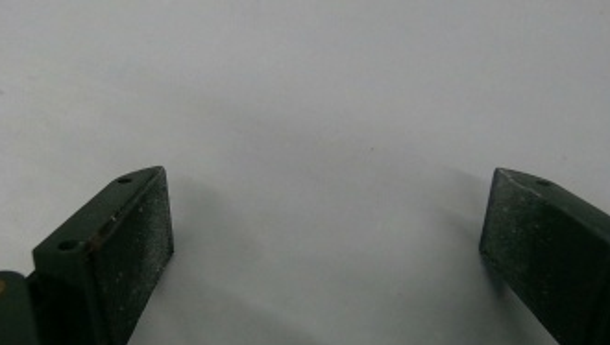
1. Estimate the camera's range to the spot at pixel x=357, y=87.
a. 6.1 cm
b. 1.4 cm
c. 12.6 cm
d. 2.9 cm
c
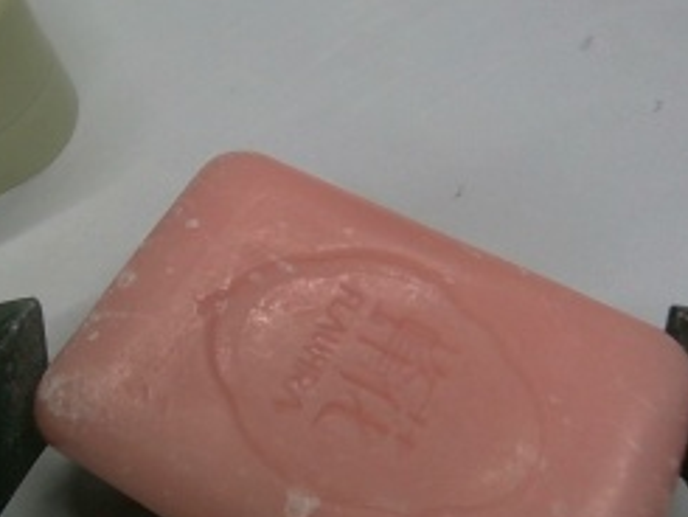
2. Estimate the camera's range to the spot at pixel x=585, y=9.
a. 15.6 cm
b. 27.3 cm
a
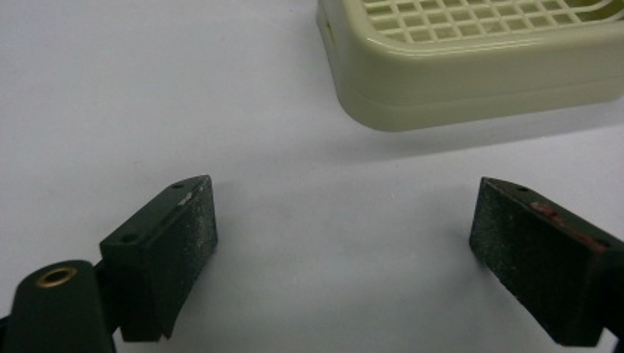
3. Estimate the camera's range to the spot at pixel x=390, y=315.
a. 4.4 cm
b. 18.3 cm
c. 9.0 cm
c
